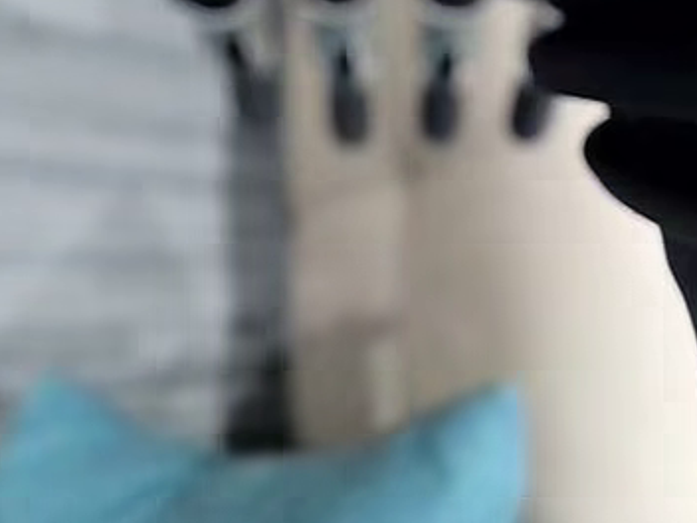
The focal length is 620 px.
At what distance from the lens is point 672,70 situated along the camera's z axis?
0.188 ft

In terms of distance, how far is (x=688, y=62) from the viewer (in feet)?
0.18

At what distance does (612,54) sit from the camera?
6.1 cm

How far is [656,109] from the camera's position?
0.06 metres

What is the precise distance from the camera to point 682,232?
0.235ft

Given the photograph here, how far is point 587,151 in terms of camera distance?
0.274 ft
